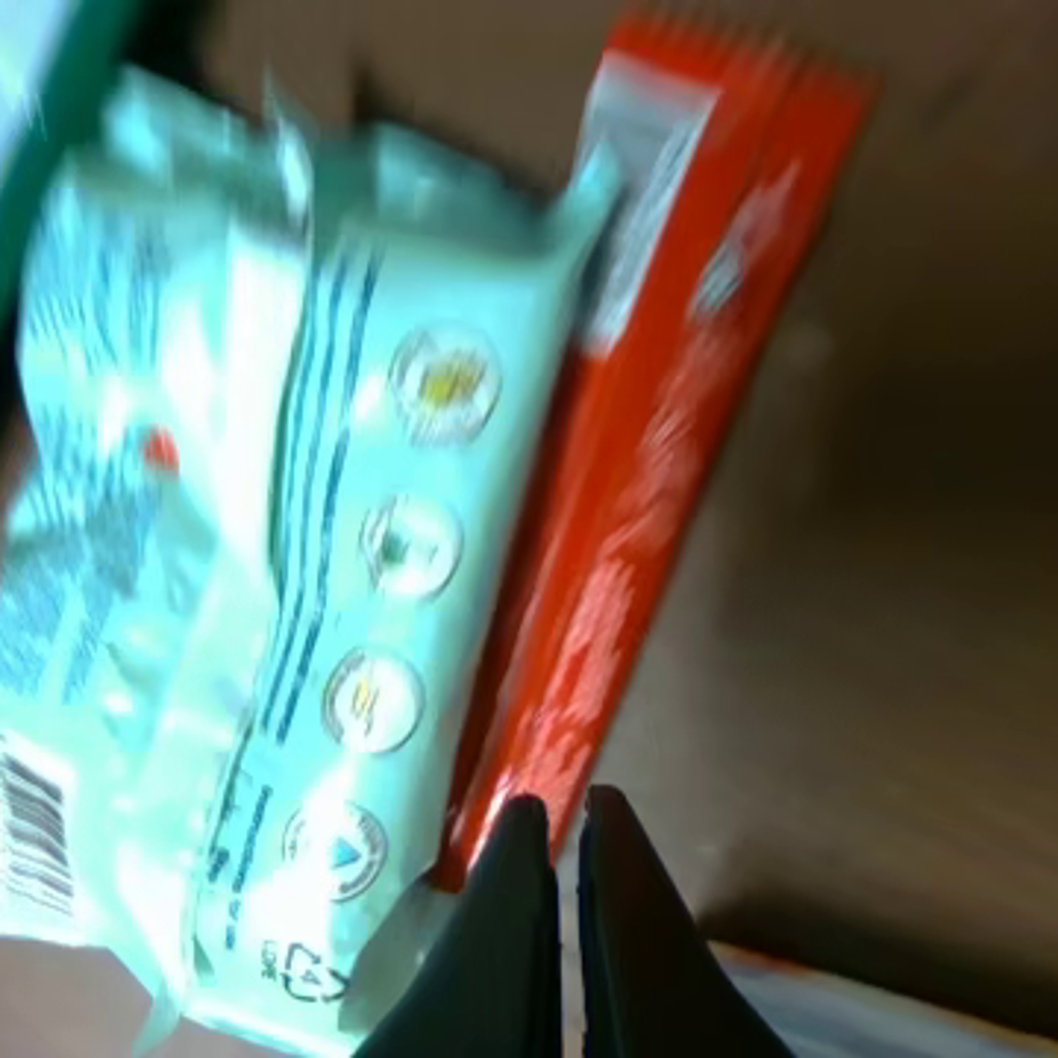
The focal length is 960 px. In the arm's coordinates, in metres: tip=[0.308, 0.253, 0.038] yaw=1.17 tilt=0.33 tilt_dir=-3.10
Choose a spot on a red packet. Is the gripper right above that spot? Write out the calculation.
Red packet: at (721, 116)
Going straight down, the gripper lands at: (589, 728)
Error right in the image ≈ 0.016 m
Error up in the image ≈ 0.083 m
Image right, in the arm's axes = (cos(yaw), sin(yaw)) = (cos(1.17), sin(1.17)) = (0.390, 0.921)
Image up, in the arm's axes = (-sin(yaw), cos(yaw)) = (-0.921, 0.390)
Move = error right × image right + error up × image up = 0.016 × (0.390, 0.921) + 0.083 × (-0.921, 0.390) = (-0.070, 0.047) m
Target = tip + move = (0.308, 0.253) + (-0.070, 0.047) = (0.238, 0.300) m
Length of the move = √((-0.070)² + 0.047²) = 0.084 m
Lined up (within 0.02 m)? 0.084 ≥ 0.02, so no
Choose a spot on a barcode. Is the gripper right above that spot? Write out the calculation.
Barcode: at (30, 780)
Going straight down, the gripper lands at: (589, 728)
Error right in the image ≈ -0.074 m
Error up in the image ≈ -0.004 m
Image right, in the arm's axes = (cos(yaw), sin(yaw)) = (cos(1.17), sin(1.17)) = (0.390, 0.921)
Image up, in the arm's axes = (-sin(yaw), cos(yaw)) = (-0.921, 0.390)
Move = error right × image right + error up × image up = -0.074 × (0.390, 0.921) + (-0.004) × (-0.921, 0.390) = (-0.025, -0.070) m
Target = tip + move = (0.308, 0.253) + (-0.025, -0.070) = (0.283, 0.183) m
Length of the move = √((-0.025)² + (-0.070)²) = 0.074 m
Lined up (within 0.02 m)? 0.074 ≥ 0.02, so no
